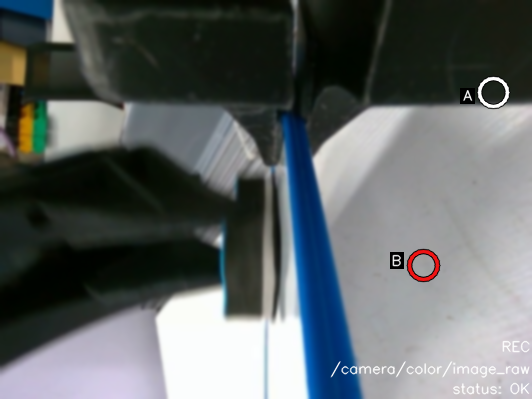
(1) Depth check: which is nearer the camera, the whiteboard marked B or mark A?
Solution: mark A
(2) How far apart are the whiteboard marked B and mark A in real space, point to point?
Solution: 8.1 inches
